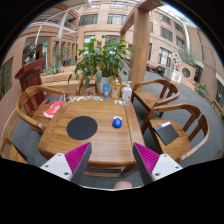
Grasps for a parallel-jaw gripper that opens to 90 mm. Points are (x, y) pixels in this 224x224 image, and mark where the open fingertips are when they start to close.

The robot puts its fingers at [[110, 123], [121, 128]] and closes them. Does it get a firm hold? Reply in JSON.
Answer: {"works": true}

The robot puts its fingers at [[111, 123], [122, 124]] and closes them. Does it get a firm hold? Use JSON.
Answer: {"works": true}

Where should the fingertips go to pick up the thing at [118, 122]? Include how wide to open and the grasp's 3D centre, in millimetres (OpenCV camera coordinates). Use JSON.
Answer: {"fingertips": [[111, 122], [123, 124]], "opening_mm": 83, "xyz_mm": [34, 84, 594]}

